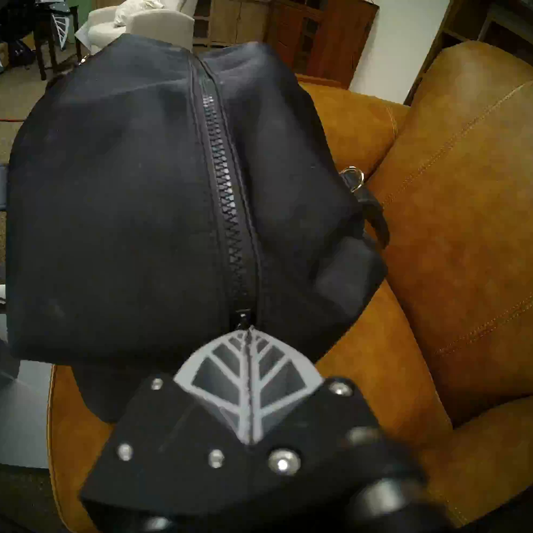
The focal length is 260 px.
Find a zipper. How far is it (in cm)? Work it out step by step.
Location: (223, 169)
Endpoints: (212, 193), (242, 188)
Size in pixels = sqrt((242 - 212)**2 + (193 - 188)**2) = 30 px
Actual size ~ 1.5 cm
Depth = focal length * actual size / size in pixels = 260 * 1.5 / 30 = 13.0 cm
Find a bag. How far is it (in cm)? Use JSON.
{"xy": [182, 209], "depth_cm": 12.4}
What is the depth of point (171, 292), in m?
0.119
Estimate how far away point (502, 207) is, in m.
0.316
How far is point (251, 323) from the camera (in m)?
0.124
